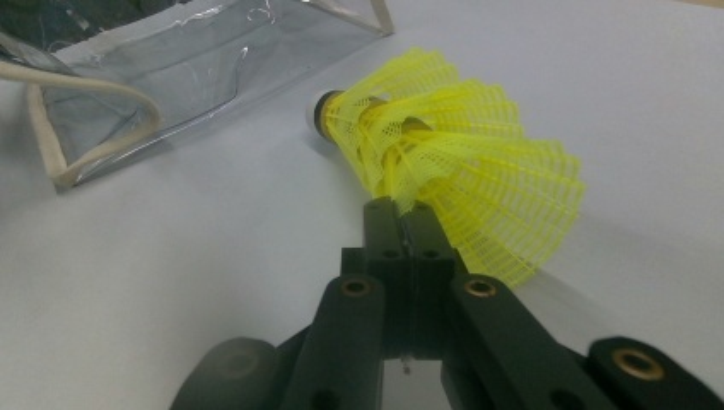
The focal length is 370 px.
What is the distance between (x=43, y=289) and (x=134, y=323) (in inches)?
2.23

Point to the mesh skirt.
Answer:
[477, 180]

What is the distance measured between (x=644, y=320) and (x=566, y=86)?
139mm

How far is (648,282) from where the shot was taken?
127 mm

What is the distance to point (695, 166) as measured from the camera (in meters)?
0.157

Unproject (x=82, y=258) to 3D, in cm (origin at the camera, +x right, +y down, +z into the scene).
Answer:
(-13.2, 2.6, 17.5)

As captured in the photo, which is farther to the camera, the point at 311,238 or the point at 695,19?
the point at 695,19

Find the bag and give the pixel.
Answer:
(197, 58)

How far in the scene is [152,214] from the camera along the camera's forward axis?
188 millimetres

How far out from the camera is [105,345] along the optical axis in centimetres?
14.2

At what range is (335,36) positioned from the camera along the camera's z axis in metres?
0.295

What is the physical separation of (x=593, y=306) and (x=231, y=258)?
0.461 ft

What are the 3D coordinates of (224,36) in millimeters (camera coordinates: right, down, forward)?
(-123, -151, 332)

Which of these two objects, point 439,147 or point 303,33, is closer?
point 439,147

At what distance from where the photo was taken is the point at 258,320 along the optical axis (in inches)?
5.51

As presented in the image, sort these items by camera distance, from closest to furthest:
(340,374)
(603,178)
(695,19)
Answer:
(340,374)
(603,178)
(695,19)

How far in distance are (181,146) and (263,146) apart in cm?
5.5

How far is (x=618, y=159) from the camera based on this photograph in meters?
0.166

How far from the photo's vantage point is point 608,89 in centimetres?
20.0
